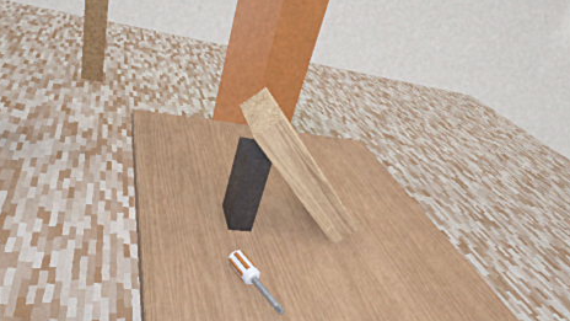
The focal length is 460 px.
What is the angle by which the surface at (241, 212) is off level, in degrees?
90 degrees
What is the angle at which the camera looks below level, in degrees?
25 degrees
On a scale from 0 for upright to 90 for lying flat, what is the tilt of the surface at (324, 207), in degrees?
0 degrees
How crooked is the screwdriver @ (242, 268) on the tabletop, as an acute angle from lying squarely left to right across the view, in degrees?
51 degrees
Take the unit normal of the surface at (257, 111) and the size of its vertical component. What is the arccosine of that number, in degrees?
47 degrees
